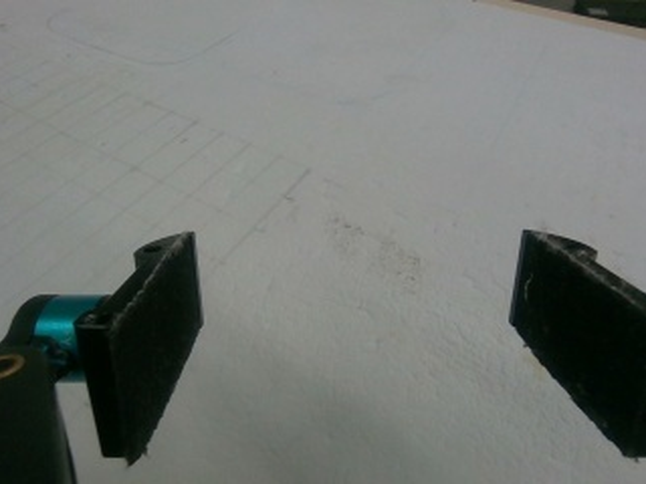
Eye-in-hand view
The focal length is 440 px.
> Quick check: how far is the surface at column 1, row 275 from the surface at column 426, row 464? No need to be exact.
180 mm
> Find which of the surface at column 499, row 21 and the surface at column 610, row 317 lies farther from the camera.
the surface at column 499, row 21
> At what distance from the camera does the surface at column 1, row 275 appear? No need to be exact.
178 mm
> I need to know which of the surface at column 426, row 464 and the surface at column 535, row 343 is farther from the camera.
the surface at column 426, row 464
